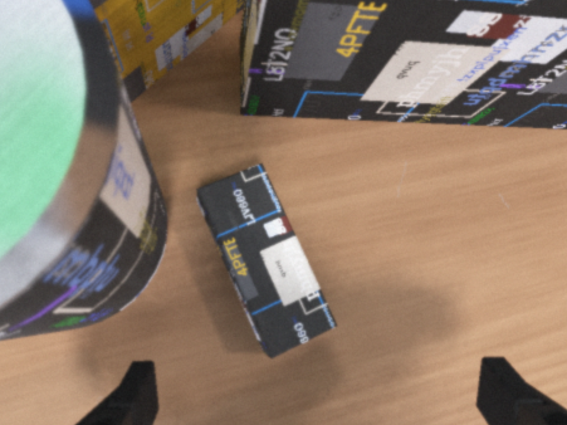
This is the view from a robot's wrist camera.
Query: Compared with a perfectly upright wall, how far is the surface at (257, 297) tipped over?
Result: 90°
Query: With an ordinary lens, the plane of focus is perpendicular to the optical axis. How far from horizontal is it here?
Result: 16°
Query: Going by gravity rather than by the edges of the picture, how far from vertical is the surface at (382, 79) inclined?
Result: 0°
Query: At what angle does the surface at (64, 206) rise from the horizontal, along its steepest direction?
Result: 45°
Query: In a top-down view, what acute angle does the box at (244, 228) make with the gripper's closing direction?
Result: 66°
